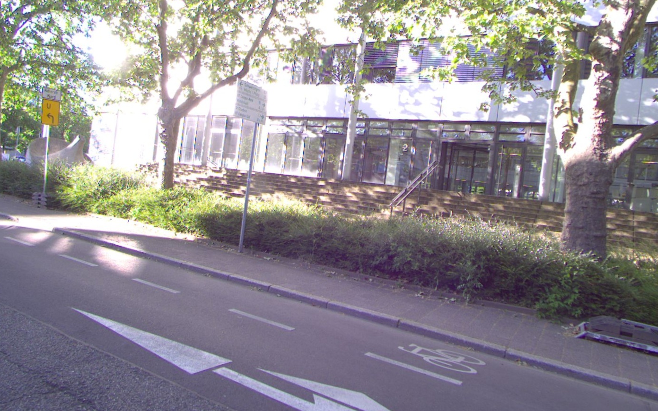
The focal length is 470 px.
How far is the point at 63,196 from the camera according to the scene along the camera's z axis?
13662 mm

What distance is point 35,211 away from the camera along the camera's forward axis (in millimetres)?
13066

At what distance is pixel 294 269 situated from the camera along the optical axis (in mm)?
9216

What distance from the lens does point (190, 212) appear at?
11528 millimetres

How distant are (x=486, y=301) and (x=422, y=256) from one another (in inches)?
54.7

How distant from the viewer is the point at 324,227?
10.1 meters

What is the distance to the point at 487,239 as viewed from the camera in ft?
26.7

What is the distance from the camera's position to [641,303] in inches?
274

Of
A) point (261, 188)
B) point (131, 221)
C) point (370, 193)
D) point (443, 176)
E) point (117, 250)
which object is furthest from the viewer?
point (443, 176)

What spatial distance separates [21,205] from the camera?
1427cm

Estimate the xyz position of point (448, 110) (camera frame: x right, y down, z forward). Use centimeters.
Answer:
(542, -414, 2128)

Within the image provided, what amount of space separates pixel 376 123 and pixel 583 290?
2205cm

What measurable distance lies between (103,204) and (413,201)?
10026mm

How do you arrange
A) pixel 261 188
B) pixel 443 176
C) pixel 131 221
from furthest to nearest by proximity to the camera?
pixel 443 176, pixel 261 188, pixel 131 221

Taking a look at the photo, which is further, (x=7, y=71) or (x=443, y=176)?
(x=443, y=176)

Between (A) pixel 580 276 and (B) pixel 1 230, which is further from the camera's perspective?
(B) pixel 1 230

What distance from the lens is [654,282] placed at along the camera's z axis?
7.40 meters

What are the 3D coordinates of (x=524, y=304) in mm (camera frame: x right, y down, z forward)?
(3112, 1529, 7586)

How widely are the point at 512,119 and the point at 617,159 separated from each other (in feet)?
42.4

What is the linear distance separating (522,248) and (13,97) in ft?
67.8

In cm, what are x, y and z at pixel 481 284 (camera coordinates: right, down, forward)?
(248, 124, 772)

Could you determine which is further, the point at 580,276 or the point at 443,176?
the point at 443,176

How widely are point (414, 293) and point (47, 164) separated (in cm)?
1425
